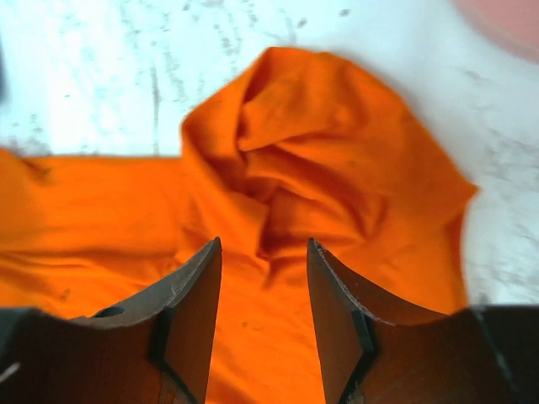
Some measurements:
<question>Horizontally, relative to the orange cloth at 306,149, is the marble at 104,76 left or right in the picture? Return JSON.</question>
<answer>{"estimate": "left"}</answer>
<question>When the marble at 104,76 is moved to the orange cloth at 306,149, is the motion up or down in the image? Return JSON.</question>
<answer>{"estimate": "down"}</answer>
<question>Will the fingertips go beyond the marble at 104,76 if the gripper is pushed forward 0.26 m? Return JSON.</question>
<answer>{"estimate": true}</answer>
